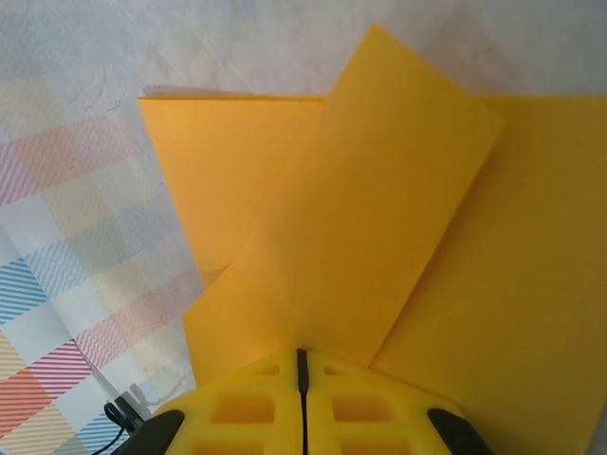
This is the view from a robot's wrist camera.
### Estimate the distance between the camera and the spot at (440, 214). [millimetres]
50 mm.

### Could you estimate how far the spot at (245, 140) is from the camera? [millimetres]
67 mm.

### What's the distance to the spot at (112, 89) from the camera position? [millimetres]
98 mm.

